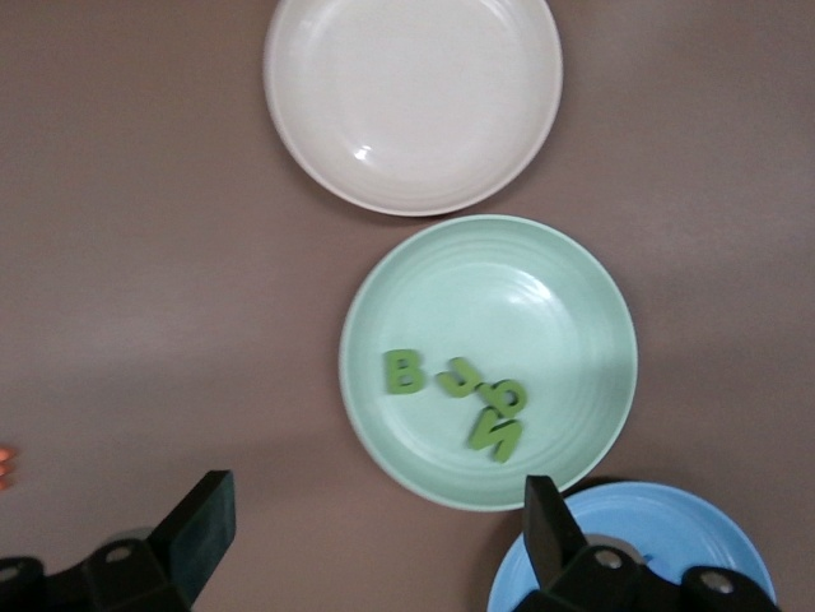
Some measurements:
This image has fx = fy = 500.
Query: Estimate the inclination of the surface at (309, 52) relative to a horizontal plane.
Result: 20 deg
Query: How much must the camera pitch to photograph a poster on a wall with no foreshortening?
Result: 89 deg
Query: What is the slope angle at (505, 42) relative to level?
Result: 7 deg
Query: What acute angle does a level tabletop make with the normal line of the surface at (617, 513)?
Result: 74 deg
